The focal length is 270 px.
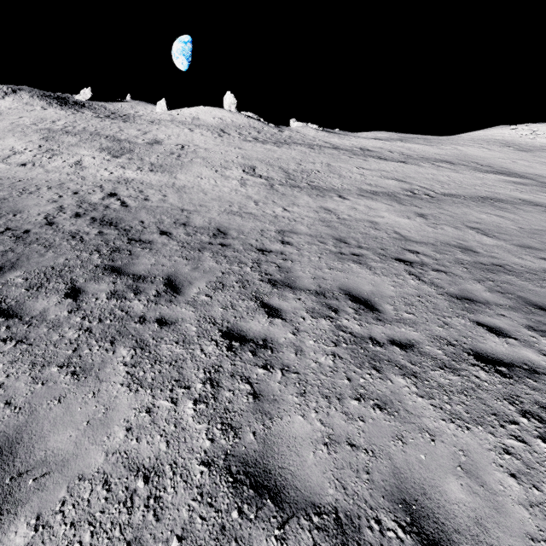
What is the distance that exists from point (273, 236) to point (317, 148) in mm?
24620

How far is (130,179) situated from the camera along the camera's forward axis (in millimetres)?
17234

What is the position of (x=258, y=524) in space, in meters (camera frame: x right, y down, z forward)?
(-0.12, 2.20, 2.39)

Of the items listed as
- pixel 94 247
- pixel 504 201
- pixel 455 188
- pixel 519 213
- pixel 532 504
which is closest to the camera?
pixel 532 504

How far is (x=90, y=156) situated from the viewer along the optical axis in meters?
22.2

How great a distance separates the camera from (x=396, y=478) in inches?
108

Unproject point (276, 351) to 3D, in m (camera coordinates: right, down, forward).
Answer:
(0.06, 1.24, 4.34)

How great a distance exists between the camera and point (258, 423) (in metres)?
3.22

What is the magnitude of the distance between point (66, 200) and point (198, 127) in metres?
31.2

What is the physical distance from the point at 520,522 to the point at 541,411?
166 centimetres

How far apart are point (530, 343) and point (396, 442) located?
3.56 meters

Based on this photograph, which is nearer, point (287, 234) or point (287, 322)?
point (287, 322)

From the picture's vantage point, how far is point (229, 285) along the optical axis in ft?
20.4

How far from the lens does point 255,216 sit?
11.9 m

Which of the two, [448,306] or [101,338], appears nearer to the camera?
[101,338]

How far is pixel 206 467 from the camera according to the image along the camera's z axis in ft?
9.11

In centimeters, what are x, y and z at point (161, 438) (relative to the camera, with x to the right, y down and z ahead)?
(-123, 183, 301)

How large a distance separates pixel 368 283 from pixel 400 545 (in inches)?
193

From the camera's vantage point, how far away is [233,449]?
2949 mm

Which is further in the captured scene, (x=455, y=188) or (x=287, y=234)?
(x=455, y=188)

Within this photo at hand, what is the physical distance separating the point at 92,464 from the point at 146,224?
341 inches

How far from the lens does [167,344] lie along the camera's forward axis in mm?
4371

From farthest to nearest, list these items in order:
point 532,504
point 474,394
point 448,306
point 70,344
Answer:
point 448,306 → point 70,344 → point 474,394 → point 532,504
